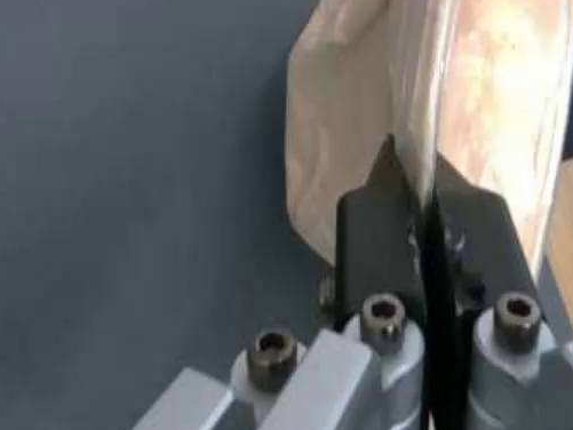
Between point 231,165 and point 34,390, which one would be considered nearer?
point 34,390

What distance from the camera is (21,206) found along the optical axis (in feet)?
0.448

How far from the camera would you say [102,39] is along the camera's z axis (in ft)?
0.516

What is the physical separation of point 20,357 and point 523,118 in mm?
163

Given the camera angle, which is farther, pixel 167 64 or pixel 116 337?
pixel 167 64

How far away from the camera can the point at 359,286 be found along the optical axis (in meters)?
0.103

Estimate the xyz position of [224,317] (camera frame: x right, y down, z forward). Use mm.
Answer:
(-18, 23, 173)

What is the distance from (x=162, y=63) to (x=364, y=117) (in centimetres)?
6.1

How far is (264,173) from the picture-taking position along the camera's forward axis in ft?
0.639

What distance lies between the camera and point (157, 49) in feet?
0.558

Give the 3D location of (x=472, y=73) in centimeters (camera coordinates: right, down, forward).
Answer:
(6.5, -3.7, 18.7)

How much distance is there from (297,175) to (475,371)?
0.333 feet

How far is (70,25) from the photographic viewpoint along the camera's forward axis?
0.497ft

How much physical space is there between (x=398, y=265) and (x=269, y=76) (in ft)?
0.362

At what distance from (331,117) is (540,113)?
0.265 feet

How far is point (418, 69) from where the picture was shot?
12.6 centimetres

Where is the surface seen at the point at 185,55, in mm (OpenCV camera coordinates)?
(-31, -37, 177)

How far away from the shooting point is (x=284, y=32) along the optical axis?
0.214m

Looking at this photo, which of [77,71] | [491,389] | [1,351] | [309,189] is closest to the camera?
[491,389]

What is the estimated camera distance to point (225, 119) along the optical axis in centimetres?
18.6

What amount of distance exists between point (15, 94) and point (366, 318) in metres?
0.096

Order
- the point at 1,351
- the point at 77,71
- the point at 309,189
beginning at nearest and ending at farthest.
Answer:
the point at 1,351
the point at 77,71
the point at 309,189
